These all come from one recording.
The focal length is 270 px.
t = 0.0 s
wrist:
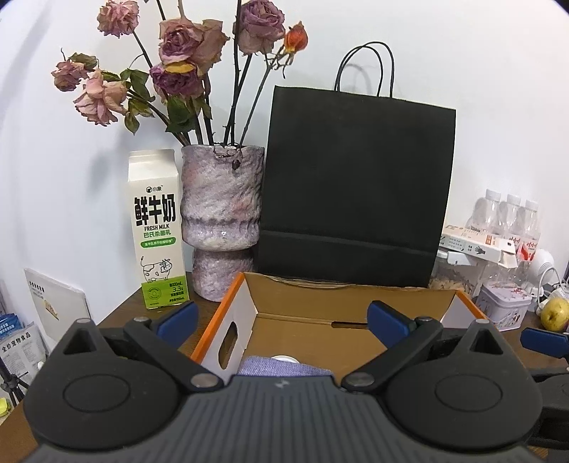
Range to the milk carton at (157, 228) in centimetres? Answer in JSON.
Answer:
{"estimate_cm": 34.1}
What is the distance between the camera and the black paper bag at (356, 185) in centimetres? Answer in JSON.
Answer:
{"estimate_cm": 33.3}
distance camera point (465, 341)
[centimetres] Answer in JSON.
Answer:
{"estimate_cm": 6.9}
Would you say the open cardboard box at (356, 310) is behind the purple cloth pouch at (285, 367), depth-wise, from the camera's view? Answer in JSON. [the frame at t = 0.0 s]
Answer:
{"estimate": true}
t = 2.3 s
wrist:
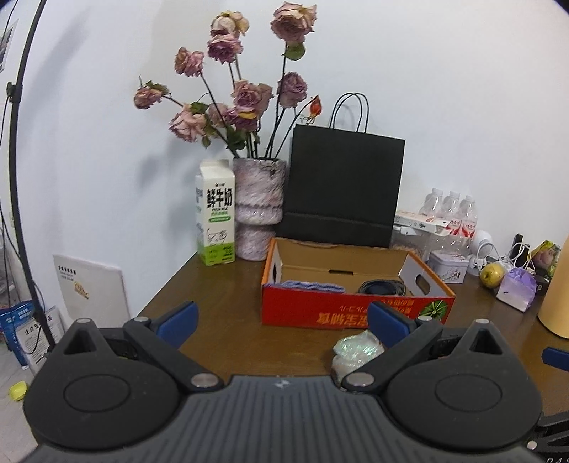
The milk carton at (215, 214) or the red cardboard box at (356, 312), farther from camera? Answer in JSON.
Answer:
{"estimate": "milk carton"}
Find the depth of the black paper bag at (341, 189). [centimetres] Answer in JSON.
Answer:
{"estimate_cm": 57.8}
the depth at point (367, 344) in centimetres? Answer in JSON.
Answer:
{"estimate_cm": 29.2}
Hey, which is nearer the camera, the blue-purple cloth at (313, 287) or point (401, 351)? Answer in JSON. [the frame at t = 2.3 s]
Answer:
{"estimate": "point (401, 351)"}
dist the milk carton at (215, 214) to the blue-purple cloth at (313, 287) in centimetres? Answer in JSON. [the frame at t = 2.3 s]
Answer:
{"estimate_cm": 28.8}
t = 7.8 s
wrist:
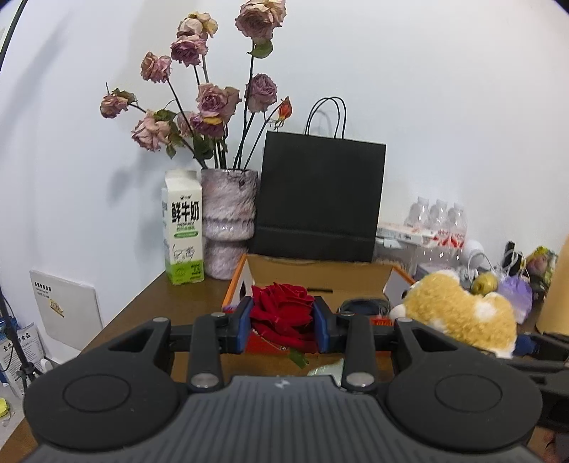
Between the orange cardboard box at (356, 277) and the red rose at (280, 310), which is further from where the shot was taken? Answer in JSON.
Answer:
{"estimate": "orange cardboard box"}
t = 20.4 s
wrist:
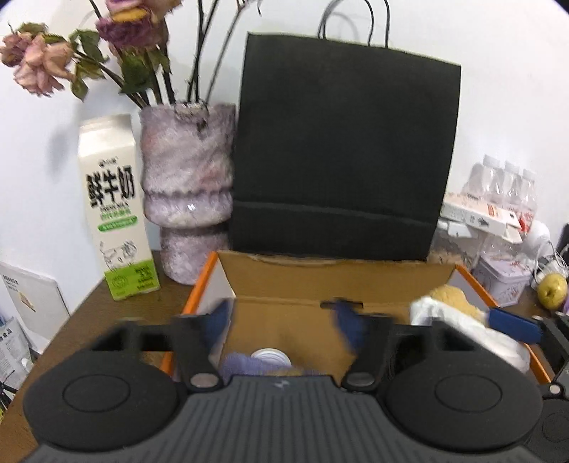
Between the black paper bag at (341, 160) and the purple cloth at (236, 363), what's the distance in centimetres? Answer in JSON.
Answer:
{"estimate_cm": 23.5}
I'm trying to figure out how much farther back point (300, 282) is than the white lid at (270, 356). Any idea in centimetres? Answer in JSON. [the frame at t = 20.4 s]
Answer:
{"estimate_cm": 8.9}
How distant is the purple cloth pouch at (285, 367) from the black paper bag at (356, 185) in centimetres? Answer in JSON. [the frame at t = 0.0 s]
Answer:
{"estimate_cm": 23.7}
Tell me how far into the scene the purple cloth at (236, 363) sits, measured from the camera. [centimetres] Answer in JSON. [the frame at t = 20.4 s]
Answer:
{"estimate_cm": 22.3}
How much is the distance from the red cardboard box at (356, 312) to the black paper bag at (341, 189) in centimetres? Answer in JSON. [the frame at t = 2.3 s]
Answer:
{"estimate_cm": 29.4}
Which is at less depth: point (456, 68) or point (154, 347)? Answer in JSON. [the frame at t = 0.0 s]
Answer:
{"estimate": "point (154, 347)"}
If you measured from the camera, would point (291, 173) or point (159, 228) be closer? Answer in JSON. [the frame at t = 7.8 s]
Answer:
{"estimate": "point (291, 173)"}
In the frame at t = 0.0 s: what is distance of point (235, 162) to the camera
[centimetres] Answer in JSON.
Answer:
{"estimate_cm": 32.9}
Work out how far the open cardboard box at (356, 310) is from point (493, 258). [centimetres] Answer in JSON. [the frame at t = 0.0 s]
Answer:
{"estimate_cm": 22.4}
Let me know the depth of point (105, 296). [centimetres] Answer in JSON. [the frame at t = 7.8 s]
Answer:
{"estimate_cm": 74.2}
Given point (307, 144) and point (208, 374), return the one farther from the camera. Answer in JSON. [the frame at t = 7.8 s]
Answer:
{"estimate": "point (307, 144)"}
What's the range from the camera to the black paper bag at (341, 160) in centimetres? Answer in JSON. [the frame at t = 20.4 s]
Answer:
{"estimate_cm": 28.1}
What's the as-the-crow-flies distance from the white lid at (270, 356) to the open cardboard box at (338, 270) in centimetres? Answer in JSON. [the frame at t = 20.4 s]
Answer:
{"estimate_cm": 13.5}
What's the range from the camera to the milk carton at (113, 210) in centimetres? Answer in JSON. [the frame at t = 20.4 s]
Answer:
{"estimate_cm": 26.8}
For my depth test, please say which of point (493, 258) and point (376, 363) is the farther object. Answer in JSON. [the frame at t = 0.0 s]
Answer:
{"estimate": "point (493, 258)"}
